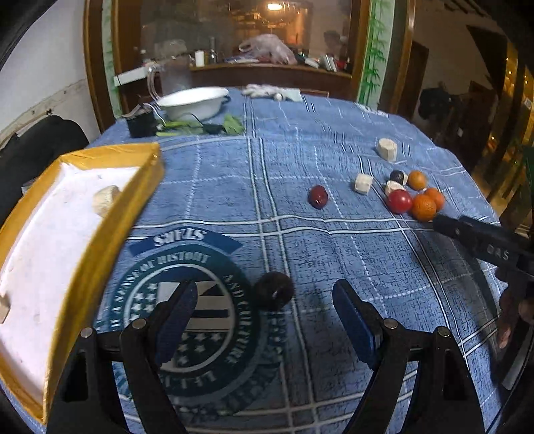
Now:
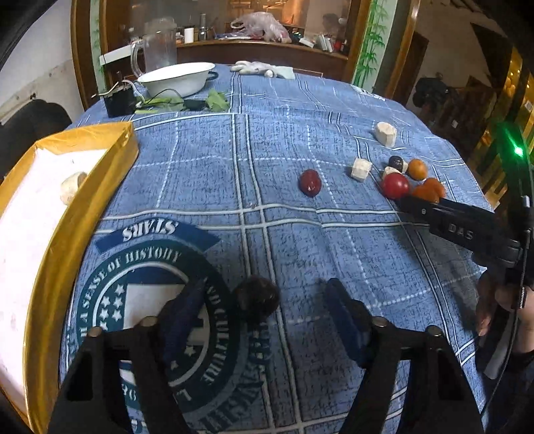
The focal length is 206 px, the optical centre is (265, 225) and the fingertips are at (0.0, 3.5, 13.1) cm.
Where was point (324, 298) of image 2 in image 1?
[332, 292]
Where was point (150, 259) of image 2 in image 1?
[181, 261]
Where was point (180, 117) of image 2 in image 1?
[200, 140]
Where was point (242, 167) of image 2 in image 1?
[259, 184]
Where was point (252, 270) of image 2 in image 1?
[270, 269]
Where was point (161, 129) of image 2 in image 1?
[184, 150]
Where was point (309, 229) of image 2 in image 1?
[317, 235]
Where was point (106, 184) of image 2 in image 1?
[138, 198]
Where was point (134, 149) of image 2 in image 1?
[160, 168]
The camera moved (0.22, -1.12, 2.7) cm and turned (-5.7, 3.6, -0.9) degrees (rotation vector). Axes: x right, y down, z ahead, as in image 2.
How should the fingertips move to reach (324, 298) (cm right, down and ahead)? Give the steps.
Same point in image 1: (332, 292)
Lens distortion: small
With the camera's turn undone = (332, 292) rotated by (5.7, -3.6, 0.9) degrees = (316, 270)
Parallax in y = 270 − 298 = -28 px
Pixels from centre = 270 − 225 = 45 px
Depth = (focal length × move down − pixels from centre × move ahead) ÷ parallax = (206 × (-1.12) − 45 × 2.7) ÷ (-28) = (-230.72 − 121.5) ÷ (-28) = -352.22 ÷ (-28) = 12.6 cm
Right of the camera ≈ 3.9 cm
Down from the camera ≈ 4.8 cm
From the fingertips = (right, down, depth) − fingertips = (3.9, 4.8, 12.6) − (0.0, 3.5, 13.1) = (3.9, 1.3, -0.5) cm
Would closing now pinch that exact spot? maybe
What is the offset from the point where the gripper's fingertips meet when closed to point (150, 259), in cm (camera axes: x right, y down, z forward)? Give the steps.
Same point in image 1: (181, 261)
Lens distortion: significant, but it mostly cancels in the depth
With the camera's turn undone = (181, 261) rotated by (5.7, -3.6, 0.9) degrees = (166, 239)
Parallax in y = 239 − 259 = -20 px
Pixels from centre = 239 − 225 = 14 px
Depth = (focal length × move down − pixels from centre × move ahead) ÷ parallax = (206 × (-1.12) − 14 × 2.7) ÷ (-20) = (-230.72 − 37.8) ÷ (-20) = -268.52 ÷ (-20) = 13.4 cm
Right of the camera ≈ -8.5 cm
Down from the camera ≈ 2.5 cm
From the fingertips = (right, down, depth) − fingertips = (-8.5, 2.5, 13.4) − (0.0, 3.5, 13.1) = (-8.5, -1.0, 0.3) cm
Would closing now pinch that exact spot? no
